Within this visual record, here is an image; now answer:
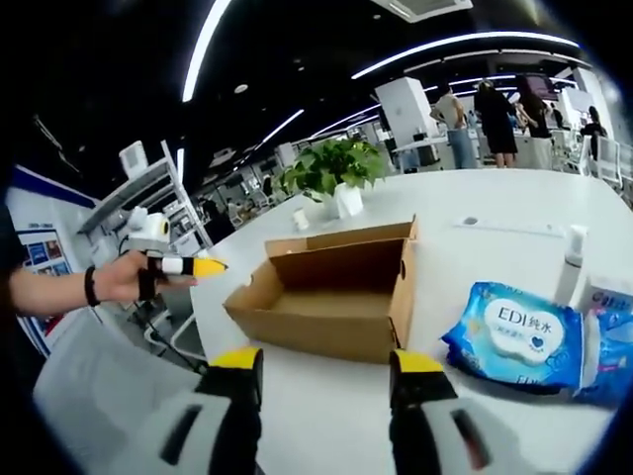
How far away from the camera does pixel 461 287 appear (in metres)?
0.269

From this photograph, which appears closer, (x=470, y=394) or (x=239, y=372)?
(x=239, y=372)

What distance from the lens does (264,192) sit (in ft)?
16.923

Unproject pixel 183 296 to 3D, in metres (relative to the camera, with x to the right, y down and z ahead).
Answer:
(-0.819, 0.241, 0.986)

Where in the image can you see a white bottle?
(571, 262)

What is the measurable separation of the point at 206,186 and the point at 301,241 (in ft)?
19.347

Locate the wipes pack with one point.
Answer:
(519, 341)

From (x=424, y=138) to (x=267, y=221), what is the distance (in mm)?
4931

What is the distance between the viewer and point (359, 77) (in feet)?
11.572

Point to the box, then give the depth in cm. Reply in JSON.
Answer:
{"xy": [316, 332], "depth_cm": 23.4}

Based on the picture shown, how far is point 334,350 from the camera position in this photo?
0.812ft

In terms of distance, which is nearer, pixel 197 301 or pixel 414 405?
pixel 414 405

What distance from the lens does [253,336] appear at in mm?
344

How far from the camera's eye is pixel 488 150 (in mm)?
1930

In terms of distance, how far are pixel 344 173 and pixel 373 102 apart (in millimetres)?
6123

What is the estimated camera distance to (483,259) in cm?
29.1

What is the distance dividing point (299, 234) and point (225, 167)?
5.567 metres

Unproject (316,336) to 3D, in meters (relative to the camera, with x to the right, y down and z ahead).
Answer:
(-0.011, 0.102, 0.243)

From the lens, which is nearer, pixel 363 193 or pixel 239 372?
pixel 239 372

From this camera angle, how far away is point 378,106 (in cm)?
484.5
